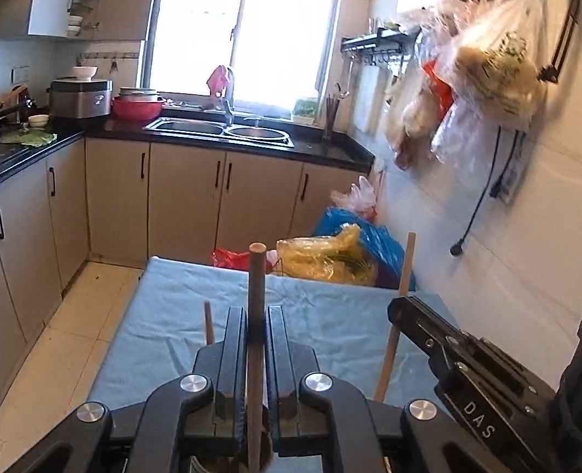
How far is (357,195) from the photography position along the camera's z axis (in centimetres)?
143.8

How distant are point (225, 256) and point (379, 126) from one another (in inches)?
39.16

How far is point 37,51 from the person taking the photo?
134.7 cm

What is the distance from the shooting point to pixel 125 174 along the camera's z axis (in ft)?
4.960

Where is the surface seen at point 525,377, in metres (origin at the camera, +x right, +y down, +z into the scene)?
(0.146, 0.086, 0.155)

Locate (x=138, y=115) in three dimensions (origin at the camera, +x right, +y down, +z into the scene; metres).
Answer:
(-0.823, -0.667, 1.614)

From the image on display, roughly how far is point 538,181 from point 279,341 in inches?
30.98

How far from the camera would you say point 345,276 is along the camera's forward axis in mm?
1072

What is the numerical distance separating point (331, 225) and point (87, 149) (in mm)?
1247

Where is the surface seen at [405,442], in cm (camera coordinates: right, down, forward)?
(2.8, 4.7, 6.4)

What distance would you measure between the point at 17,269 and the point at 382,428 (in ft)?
4.481

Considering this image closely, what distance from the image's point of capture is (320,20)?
5.970ft

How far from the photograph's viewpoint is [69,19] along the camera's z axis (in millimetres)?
1268

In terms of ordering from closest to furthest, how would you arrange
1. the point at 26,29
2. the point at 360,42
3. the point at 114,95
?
the point at 26,29, the point at 360,42, the point at 114,95

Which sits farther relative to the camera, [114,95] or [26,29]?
[114,95]

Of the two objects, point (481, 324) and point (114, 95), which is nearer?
point (481, 324)

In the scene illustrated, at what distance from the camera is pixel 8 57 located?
3.613ft

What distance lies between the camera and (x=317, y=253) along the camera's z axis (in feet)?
3.534

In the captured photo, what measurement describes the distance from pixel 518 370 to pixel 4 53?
2.116 metres

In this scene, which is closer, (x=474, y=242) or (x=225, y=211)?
(x=474, y=242)

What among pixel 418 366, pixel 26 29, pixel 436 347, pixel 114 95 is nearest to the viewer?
pixel 436 347

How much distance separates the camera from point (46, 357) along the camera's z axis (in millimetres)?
1070

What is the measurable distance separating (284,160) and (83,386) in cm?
134.7
